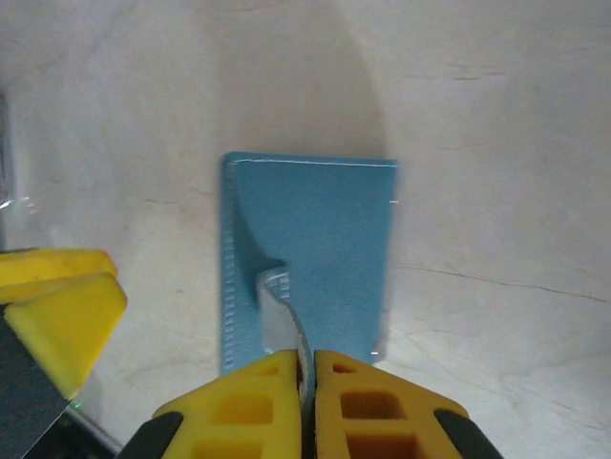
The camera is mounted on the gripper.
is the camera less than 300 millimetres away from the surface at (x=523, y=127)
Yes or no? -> yes
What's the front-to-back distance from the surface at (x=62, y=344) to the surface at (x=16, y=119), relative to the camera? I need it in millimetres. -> approx. 184 millimetres
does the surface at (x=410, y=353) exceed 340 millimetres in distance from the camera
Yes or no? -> no
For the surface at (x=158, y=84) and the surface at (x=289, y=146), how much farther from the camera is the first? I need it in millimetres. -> approx. 33 millimetres
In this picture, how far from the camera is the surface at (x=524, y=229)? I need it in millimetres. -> approx. 147 millimetres
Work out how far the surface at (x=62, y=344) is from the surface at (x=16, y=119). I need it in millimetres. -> approx. 271 millimetres
